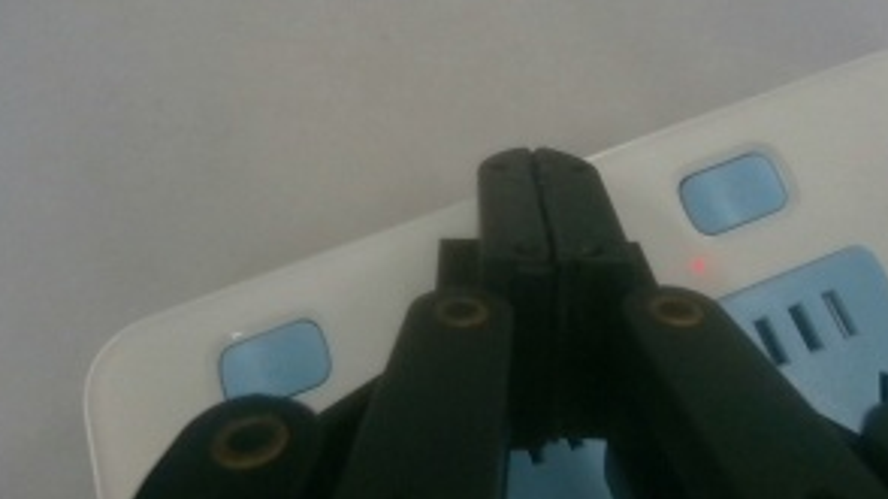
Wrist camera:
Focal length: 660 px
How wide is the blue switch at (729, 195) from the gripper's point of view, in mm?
11 millimetres

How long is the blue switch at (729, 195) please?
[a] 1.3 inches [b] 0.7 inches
[b] 0.7 inches

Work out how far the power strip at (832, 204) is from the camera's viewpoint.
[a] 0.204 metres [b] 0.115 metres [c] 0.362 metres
[b] 0.115 metres

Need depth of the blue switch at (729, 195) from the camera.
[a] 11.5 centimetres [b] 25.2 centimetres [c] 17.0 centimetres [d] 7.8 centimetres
[a] 11.5 centimetres

